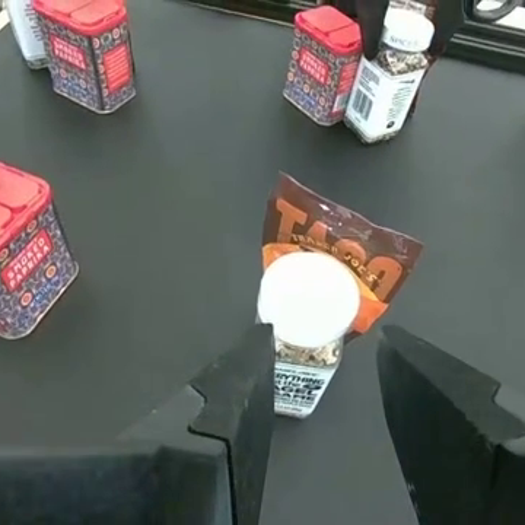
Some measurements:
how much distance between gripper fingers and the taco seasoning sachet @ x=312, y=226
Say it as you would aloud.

One hundred thirty millimetres.

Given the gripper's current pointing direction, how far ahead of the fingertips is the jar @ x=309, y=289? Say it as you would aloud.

Ninety-eight millimetres.

